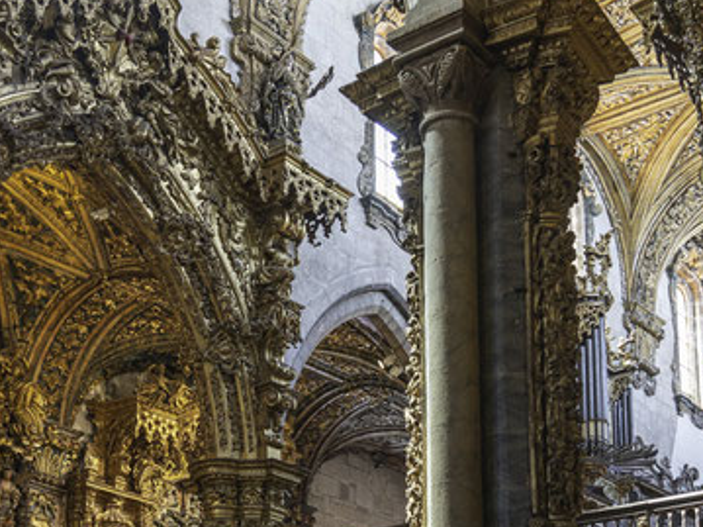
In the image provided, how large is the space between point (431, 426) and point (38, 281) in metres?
13.8

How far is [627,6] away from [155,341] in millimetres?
9072

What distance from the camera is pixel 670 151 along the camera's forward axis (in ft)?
94.5

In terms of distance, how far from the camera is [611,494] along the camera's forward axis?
27.2 meters

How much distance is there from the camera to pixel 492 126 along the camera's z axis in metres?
8.37

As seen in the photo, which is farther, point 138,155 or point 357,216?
point 357,216

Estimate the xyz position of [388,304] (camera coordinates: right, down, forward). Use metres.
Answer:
(0.54, 0.59, 22.80)

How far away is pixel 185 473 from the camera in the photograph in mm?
23775

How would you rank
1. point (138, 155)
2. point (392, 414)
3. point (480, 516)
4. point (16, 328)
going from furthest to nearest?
point (392, 414), point (16, 328), point (138, 155), point (480, 516)

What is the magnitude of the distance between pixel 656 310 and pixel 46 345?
1339 cm

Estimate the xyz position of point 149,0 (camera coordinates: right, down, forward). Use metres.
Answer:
(-2.13, -2.76, 16.97)

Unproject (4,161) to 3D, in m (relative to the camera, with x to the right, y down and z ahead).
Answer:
(-3.39, -0.99, 15.64)

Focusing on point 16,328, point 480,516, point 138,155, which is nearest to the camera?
point 480,516

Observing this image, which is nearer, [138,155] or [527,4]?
[527,4]

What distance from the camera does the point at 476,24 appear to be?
837 centimetres

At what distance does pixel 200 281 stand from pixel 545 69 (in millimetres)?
10069

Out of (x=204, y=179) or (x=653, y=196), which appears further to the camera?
(x=653, y=196)

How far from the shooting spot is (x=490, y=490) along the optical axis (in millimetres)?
7727

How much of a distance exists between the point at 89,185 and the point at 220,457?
11.5 ft

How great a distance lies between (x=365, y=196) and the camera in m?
23.2

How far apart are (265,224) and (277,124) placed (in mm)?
1369

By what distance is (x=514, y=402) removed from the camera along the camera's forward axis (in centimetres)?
783

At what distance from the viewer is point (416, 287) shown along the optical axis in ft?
28.3
